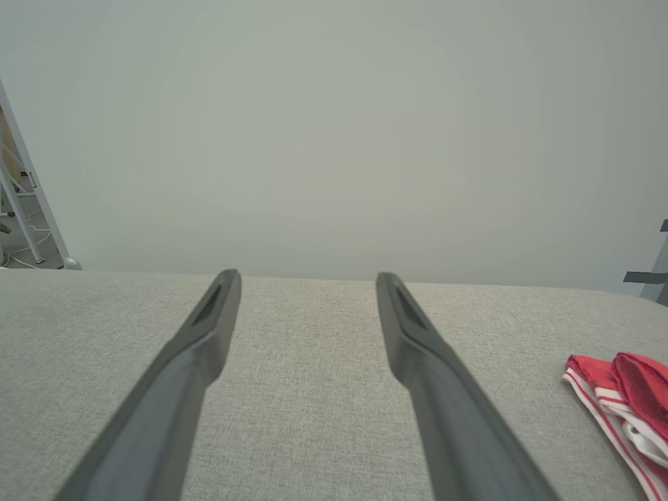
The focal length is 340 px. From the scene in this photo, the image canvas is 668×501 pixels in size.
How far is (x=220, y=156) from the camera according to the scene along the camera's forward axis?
1.958 ft

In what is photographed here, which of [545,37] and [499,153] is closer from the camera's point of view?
[545,37]

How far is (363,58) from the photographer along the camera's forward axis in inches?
19.55

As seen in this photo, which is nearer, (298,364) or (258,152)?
(298,364)

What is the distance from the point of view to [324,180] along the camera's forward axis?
59.2 cm

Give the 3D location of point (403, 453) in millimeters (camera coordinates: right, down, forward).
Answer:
(45, 134, 230)

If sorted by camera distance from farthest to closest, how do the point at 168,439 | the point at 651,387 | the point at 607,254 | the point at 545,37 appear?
1. the point at 607,254
2. the point at 545,37
3. the point at 651,387
4. the point at 168,439

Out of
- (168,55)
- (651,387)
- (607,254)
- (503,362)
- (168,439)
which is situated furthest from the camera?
(607,254)

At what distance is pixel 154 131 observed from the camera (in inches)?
23.19

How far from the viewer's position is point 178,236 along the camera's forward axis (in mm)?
692

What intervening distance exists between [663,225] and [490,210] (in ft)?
0.824

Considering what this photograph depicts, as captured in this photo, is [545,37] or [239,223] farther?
[239,223]

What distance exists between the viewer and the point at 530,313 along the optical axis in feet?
1.268

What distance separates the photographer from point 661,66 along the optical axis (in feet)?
1.507

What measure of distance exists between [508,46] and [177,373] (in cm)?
56.4

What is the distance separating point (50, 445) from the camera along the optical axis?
8.63 inches

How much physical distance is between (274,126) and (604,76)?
0.463 m

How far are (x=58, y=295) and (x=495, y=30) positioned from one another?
670 mm

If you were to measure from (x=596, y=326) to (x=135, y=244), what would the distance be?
2.617 feet

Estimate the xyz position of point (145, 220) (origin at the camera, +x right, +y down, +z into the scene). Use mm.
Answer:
(-401, -63, 688)

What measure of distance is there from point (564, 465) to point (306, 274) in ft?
1.679

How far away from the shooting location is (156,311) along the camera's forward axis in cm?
36.9

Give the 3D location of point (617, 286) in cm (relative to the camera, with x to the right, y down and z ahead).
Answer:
(47.1, 6.0, 61.1)
